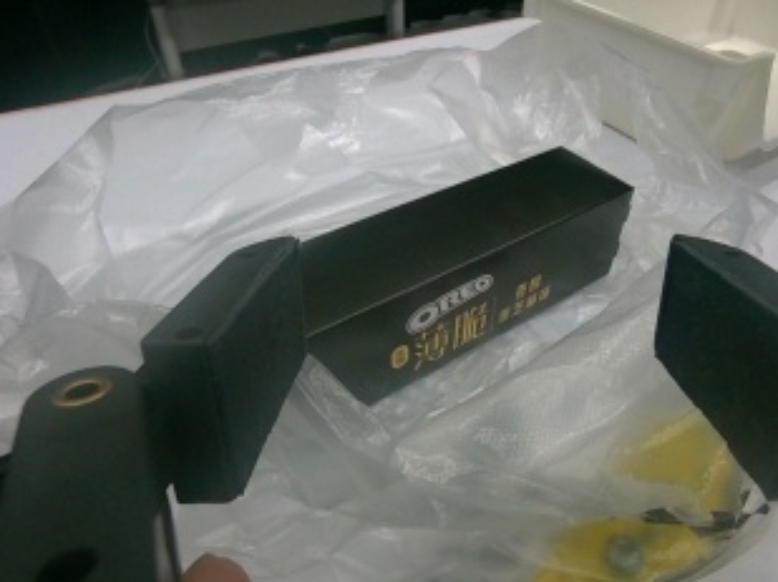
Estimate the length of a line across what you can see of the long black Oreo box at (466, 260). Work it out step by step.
Actual span ≈ 6.6 cm
Opposite edges: (434, 195), (500, 328)
Apparent span = √((500 - 434)² + (328 - 195)²) = 148 px
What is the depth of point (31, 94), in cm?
158.7
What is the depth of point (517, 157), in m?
0.310
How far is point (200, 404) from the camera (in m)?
0.074
